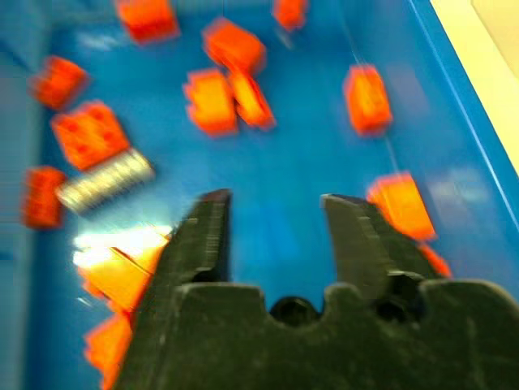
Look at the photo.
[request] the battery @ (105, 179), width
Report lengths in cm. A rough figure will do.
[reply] I'd say 2cm.
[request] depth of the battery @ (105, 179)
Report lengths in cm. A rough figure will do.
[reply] Its depth is about 18cm.
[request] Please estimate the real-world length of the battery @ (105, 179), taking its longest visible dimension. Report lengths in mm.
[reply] 54mm or so.
